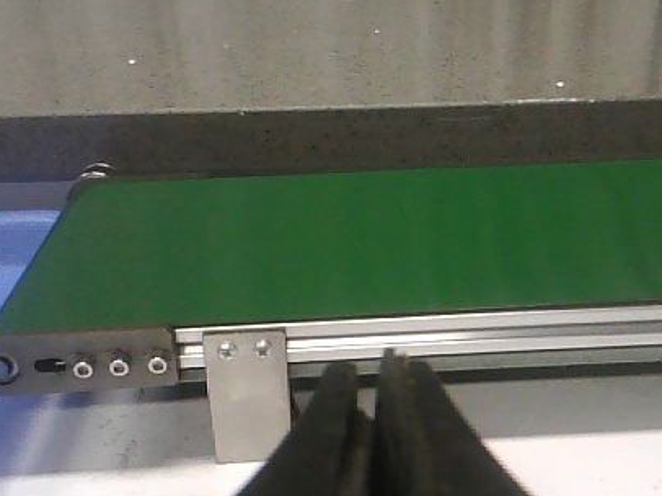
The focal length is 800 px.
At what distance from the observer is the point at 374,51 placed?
60.7cm

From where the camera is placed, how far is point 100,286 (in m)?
0.362

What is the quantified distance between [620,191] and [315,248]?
0.173 m

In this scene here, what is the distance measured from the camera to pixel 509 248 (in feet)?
1.234

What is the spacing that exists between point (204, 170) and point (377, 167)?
4.32 inches

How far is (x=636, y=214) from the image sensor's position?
40.1cm

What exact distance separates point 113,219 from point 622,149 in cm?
31.6

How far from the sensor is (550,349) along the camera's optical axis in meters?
0.339

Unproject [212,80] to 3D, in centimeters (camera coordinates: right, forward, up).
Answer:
(-8.0, 54.8, 11.3)

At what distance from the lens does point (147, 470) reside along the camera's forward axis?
0.358m

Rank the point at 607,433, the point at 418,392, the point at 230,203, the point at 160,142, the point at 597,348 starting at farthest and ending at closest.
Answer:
the point at 160,142
the point at 230,203
the point at 607,433
the point at 597,348
the point at 418,392

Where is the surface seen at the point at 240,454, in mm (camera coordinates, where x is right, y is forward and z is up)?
(-39, 357, -90)

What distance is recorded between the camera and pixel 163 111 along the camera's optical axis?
0.495 metres

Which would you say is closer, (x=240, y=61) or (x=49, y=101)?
(x=49, y=101)

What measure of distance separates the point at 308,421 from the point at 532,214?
32.6 centimetres

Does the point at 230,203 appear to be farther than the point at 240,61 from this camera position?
No

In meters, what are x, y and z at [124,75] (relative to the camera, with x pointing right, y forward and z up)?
(-0.143, 0.565, 0.119)

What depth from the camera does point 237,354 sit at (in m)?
0.331

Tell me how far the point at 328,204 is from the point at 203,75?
0.610 feet

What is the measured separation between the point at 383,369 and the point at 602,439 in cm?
27.7

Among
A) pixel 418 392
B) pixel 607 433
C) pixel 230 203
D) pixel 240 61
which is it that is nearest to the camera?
pixel 418 392

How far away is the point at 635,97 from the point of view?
492 mm

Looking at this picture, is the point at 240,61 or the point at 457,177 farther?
the point at 240,61
